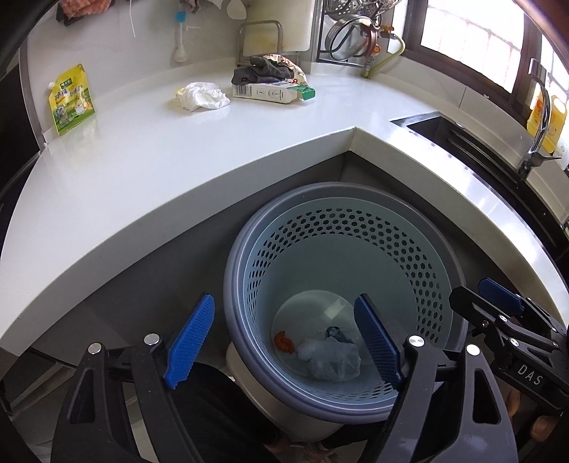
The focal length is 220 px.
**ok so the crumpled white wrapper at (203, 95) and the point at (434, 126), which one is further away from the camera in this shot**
The point at (434, 126).

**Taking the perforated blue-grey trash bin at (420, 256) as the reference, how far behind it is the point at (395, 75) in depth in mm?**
296 mm.

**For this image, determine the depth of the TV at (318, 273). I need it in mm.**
Not in the image.

